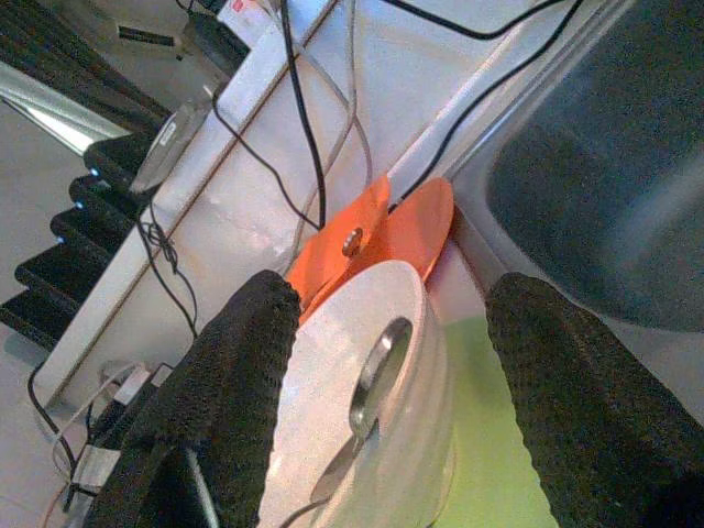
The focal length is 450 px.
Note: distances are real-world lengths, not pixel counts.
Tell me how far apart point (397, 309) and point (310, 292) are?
26.1 cm

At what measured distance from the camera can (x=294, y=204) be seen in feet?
1.739

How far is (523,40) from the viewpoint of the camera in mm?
445

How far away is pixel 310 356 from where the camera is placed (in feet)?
0.802

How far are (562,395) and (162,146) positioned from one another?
0.474 metres

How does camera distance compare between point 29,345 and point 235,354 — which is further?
point 29,345

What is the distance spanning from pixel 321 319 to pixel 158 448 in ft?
0.610

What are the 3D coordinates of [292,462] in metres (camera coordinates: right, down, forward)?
(-0.032, 0.100, 0.223)

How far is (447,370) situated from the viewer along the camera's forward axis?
15.1 centimetres

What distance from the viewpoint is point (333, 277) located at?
0.404 m

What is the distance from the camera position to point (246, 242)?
1.823ft

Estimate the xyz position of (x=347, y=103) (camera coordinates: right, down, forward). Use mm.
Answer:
(-9, -170, 465)

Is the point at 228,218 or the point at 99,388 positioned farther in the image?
the point at 99,388

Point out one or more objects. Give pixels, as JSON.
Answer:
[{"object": "metal spoon", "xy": [370, 393]}]

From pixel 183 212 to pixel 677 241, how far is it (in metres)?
0.520

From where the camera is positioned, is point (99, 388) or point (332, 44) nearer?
point (332, 44)

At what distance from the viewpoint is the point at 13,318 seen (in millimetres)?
652

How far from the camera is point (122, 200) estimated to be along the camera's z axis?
59.9cm
